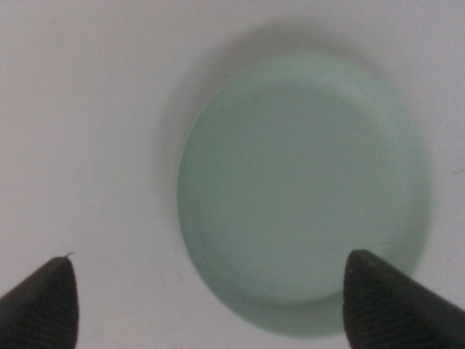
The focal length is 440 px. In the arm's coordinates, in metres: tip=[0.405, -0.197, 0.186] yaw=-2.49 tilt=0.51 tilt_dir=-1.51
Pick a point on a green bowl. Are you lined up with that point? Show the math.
Green bowl: at (301, 194)
Going straight down, the gripper lands at: (125, 237)
Error right in the image ≈ 0.125 m
Error up in the image ≈ 0.024 m
Image right, in the arm's axes = (cos(yaw), sin(yaw)) = (cos(-2.49), sin(-2.49)) = (-0.795, -0.606)
Image up, in the arm's axes = (-sin(yaw), cos(yaw)) = (0.606, -0.795)
Move = error right * image right + error up * image up = 0.125 * (-0.795, -0.606) + 0.024 * (0.606, -0.795) = (-0.085, -0.095) m
New position = tip + move = (0.405, -0.197) + (-0.085, -0.095) = (0.320, -0.292) m
Distance to move = sqrt((-0.085)^2 + (-0.095)^2) = 0.127 m
Lined up (within 0.02 m)? 0.127 >= 0.02, so no
